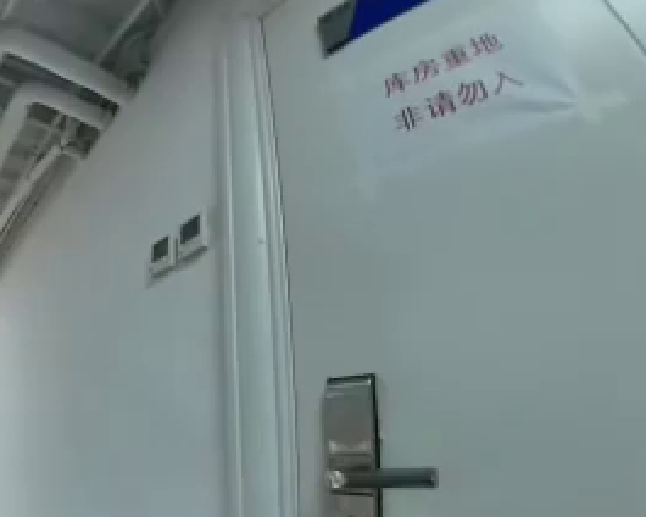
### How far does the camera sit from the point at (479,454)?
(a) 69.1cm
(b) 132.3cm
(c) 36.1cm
(c)

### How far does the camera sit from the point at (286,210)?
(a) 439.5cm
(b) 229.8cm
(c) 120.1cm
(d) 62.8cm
(d)

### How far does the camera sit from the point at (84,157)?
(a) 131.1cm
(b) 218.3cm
(a)

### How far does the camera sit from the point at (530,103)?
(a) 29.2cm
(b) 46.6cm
(b)

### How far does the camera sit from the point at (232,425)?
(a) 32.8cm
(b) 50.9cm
(b)

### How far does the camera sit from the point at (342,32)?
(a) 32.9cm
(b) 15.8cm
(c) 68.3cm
(c)

